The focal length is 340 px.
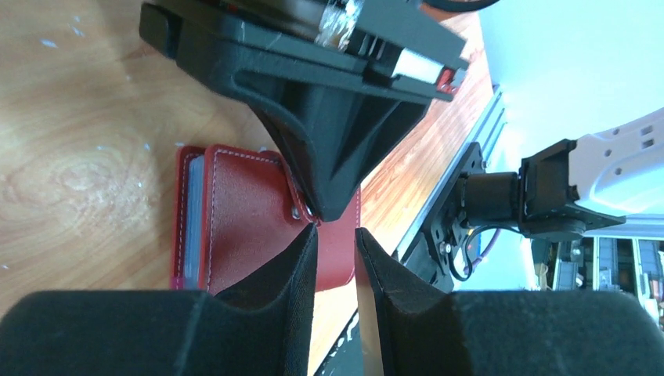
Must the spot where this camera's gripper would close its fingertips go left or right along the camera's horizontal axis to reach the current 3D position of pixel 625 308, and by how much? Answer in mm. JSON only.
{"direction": "right", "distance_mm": 30}

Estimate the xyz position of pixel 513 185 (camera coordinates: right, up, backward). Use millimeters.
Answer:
(186, 7, -358)

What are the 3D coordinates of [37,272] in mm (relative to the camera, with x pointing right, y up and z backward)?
(-101, -27, -112)

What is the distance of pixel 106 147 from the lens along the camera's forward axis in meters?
0.128

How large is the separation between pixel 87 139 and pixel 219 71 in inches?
3.31

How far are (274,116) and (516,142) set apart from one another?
2.234 feet

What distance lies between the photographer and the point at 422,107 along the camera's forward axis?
0.473 ft

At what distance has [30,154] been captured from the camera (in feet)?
0.366

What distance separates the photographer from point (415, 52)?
0.100 meters

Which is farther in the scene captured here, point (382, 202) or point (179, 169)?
point (382, 202)

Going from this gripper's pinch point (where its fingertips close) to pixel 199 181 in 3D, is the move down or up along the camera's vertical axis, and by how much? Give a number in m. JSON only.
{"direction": "up", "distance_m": 0.023}

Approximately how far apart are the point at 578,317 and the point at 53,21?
0.166 metres

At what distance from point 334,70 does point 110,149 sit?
9.6cm

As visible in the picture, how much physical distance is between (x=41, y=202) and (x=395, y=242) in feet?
0.793

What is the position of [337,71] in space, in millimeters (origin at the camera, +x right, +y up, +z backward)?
(0, 33, -94)

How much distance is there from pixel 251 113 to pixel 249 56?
112 millimetres

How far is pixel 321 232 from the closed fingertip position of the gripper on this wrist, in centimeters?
3.3

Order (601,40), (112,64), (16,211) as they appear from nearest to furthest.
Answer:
(16,211), (112,64), (601,40)

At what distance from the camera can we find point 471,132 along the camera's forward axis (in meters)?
0.472

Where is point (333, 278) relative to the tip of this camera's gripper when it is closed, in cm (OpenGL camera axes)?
(-0.2, -3.0, -3.8)

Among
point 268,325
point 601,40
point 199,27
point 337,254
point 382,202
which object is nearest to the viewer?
point 268,325

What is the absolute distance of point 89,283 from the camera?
4.85 inches

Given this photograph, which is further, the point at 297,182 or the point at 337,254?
the point at 337,254

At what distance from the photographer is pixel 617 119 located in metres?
0.550

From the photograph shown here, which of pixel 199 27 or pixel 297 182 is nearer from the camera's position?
pixel 199 27

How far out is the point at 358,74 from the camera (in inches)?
4.02

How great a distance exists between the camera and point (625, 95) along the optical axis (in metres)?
0.525
